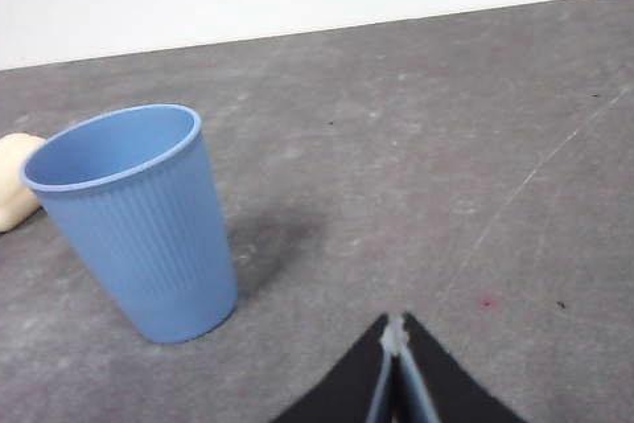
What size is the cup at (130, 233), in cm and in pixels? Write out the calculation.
Physical size ≈ 12.0 cm
Opposite edges: (103, 115), (155, 342)
Size in the image = √((155 − 103)² + (342 − 115)²) = 233 px
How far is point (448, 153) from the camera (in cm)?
43.8
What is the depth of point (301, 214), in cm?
40.2
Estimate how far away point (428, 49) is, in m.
0.632
